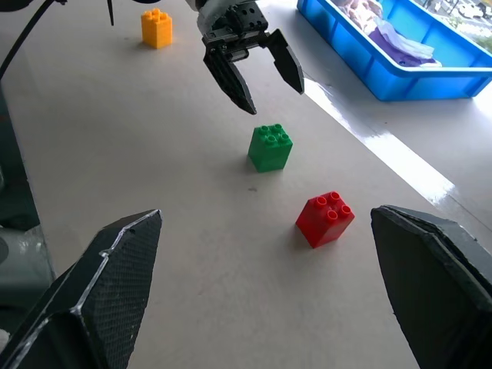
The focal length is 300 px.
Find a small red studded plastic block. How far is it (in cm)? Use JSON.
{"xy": [325, 217], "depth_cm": 24.9}
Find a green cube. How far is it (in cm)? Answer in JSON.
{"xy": [270, 145], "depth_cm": 29.4}
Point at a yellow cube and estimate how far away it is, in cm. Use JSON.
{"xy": [156, 22], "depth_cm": 40.7}
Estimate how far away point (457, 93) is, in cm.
48.7
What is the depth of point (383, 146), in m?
0.378
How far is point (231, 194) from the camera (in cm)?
29.0
